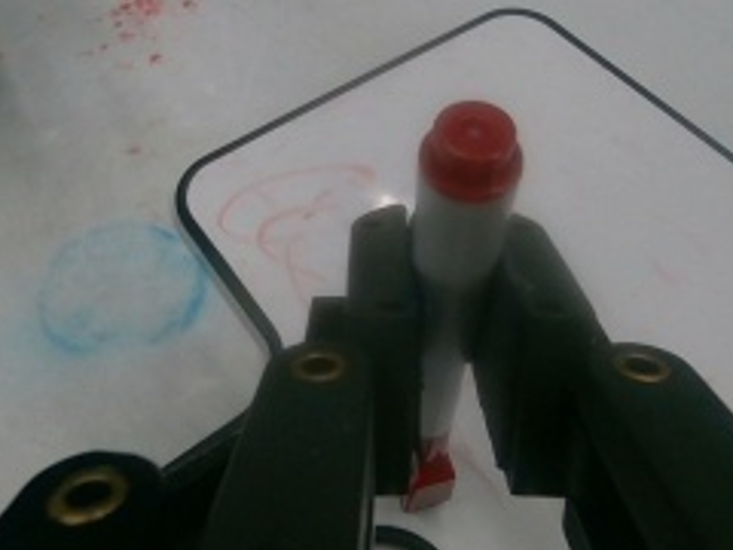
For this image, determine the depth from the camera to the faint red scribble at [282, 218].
8.0 inches

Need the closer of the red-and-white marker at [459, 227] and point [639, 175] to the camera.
the red-and-white marker at [459, 227]

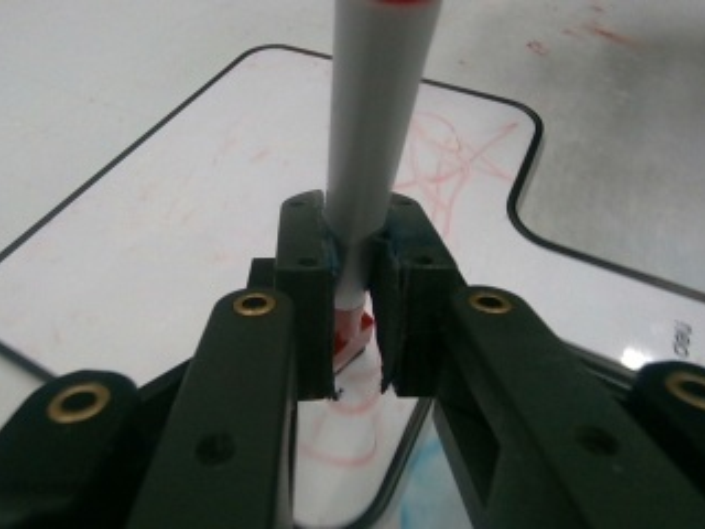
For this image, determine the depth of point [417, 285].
3.2 inches

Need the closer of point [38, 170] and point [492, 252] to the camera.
point [492, 252]

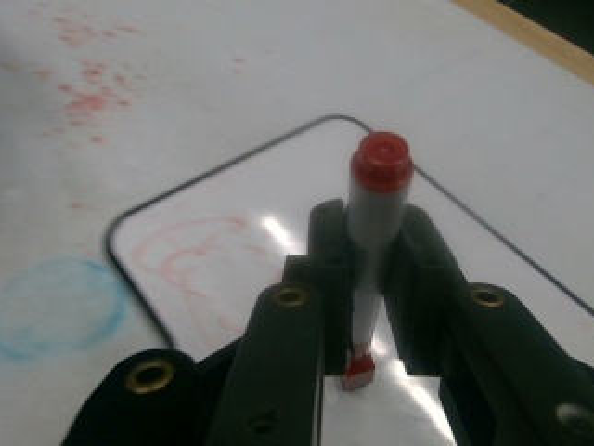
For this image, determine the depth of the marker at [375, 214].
3.2 inches

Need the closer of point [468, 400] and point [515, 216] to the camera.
point [468, 400]

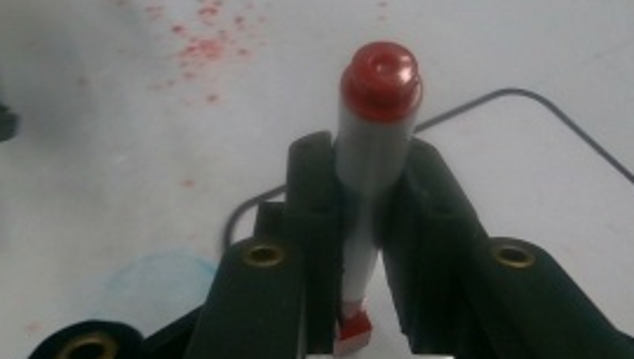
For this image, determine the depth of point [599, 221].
7.7 inches

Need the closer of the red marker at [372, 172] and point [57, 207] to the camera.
the red marker at [372, 172]

